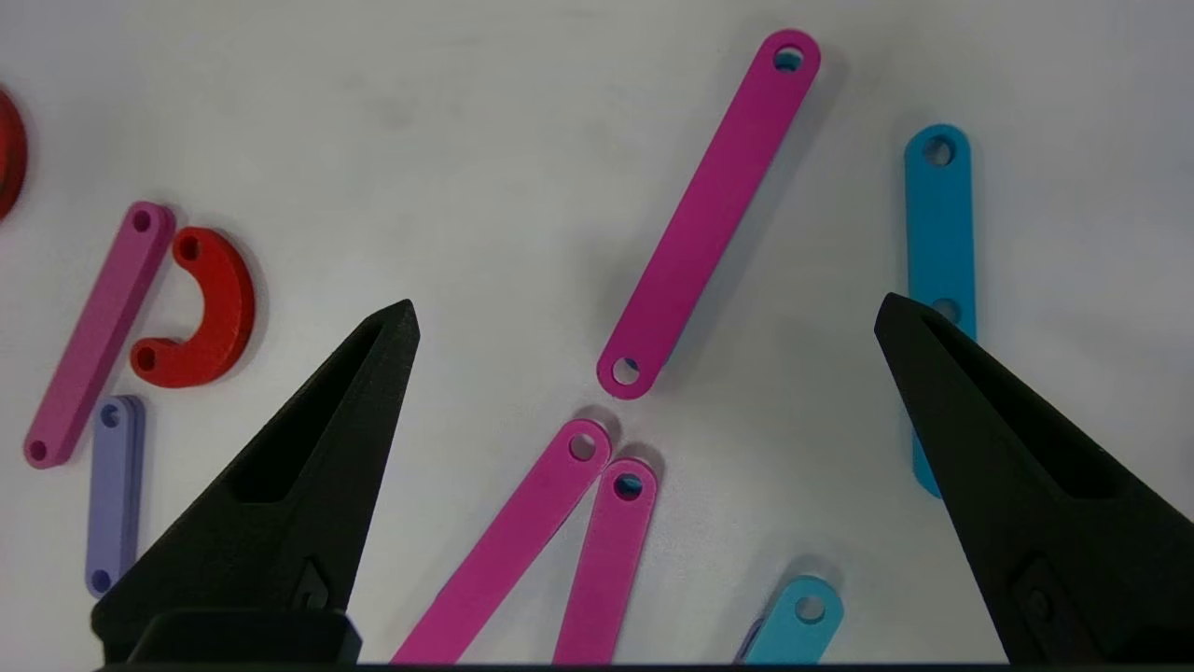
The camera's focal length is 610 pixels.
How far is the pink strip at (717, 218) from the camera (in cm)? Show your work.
Real span ≈ 2.1 cm
Edge pixels: (681, 200), (737, 229)
Span in the image = √((737 − 681)² + (229 − 200)²) = 63 px
Depth = focal length × real span ÷ span in the image = 610 × 2.1 ÷ 63 = 20.3 cm
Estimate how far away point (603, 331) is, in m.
0.22
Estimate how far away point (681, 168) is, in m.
0.21
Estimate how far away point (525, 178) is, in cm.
22.2
